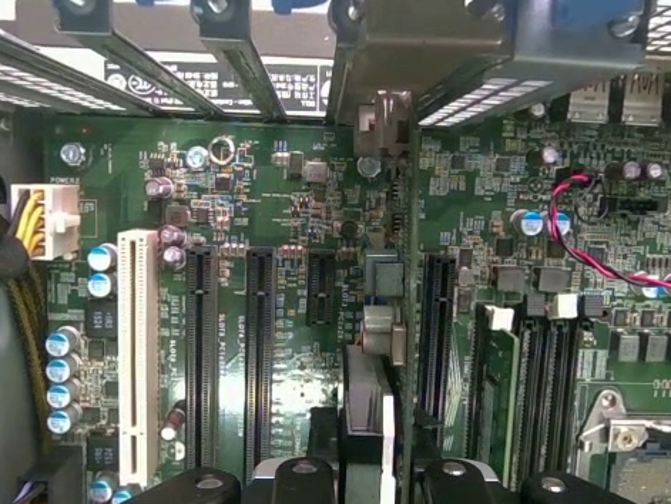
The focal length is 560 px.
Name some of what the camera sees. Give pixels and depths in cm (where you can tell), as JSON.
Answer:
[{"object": "motherboard", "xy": [316, 227], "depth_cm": 19.5}, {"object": "gpu", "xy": [369, 426]}]

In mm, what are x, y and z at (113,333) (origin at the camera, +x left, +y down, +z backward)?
(76, 28, -192)

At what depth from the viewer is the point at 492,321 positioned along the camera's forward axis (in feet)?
0.600

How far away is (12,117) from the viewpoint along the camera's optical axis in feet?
0.589

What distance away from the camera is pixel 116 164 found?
0.190 metres

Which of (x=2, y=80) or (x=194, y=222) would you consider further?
(x=194, y=222)

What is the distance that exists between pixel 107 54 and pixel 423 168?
0.390 feet

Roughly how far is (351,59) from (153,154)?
0.115 m

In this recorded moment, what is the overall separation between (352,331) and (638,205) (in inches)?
4.21

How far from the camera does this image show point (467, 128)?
7.59 inches

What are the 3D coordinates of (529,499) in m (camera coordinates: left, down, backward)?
(-0.033, 0.042, -0.095)

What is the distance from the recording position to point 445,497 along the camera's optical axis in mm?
93

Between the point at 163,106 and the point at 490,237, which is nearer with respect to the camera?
the point at 163,106

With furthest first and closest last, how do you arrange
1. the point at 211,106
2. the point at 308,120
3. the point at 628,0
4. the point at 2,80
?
the point at 308,120
the point at 211,106
the point at 2,80
the point at 628,0

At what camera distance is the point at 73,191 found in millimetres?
185

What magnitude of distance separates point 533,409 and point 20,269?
6.83 inches

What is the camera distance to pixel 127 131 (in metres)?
0.189

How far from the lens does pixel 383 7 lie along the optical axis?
0.267ft
